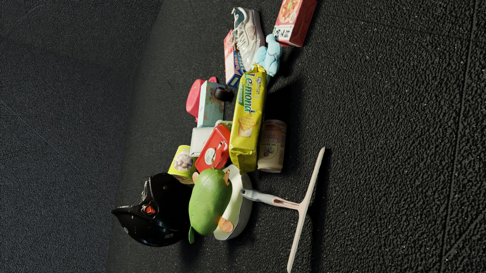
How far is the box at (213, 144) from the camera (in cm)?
100.0
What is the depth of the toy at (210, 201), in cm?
90.8
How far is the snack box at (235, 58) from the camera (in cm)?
113.5
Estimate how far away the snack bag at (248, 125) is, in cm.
85.2
